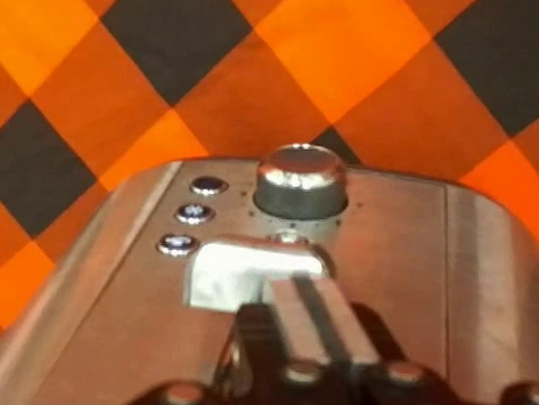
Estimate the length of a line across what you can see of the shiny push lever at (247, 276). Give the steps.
Actual span ≈ 3.4 cm
Opposite edges: (185, 276), (329, 276)
Span in pixels = 329 - 185 = 144 px
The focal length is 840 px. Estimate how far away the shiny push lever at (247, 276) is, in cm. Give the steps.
Distance from the camera = focal length × actual span / span in pixels = 840 × 3.4 / 144 = 19.8 cm
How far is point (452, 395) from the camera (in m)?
0.125
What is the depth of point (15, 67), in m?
0.307
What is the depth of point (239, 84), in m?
0.280
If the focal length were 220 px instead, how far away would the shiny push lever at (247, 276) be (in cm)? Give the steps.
Distance from the camera = focal length × actual span / span in pixels = 220 × 3.4 / 144 = 5.2 cm
